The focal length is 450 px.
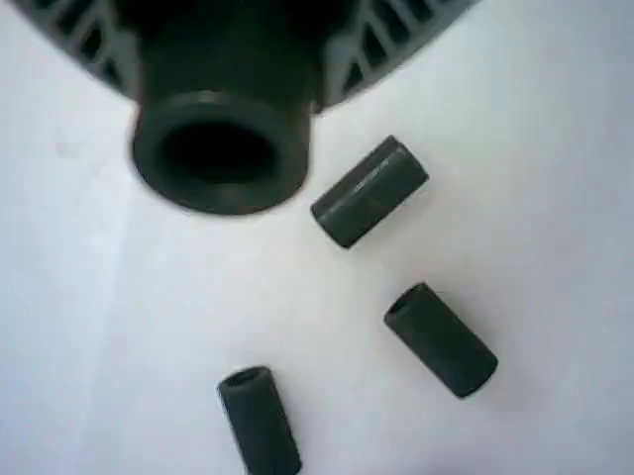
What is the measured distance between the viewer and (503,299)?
0.314 meters

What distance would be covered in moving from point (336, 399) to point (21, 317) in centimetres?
20.5

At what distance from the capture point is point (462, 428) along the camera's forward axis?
292 millimetres

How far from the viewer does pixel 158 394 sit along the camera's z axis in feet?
0.913

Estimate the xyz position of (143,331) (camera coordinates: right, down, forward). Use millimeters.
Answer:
(-117, 59, 286)

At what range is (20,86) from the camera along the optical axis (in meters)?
0.314

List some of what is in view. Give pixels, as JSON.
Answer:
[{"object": "black sleeve", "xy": [218, 148]}]

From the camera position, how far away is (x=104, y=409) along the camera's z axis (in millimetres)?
273

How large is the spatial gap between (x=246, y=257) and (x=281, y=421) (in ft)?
0.350

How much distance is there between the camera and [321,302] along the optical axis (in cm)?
30.2

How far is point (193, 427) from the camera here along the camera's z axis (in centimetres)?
27.6

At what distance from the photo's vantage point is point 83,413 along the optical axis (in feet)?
0.890

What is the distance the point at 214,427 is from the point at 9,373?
12.9 centimetres

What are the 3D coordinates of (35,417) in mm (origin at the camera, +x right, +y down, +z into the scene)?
(-175, 108, 268)

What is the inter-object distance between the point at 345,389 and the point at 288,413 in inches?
1.53
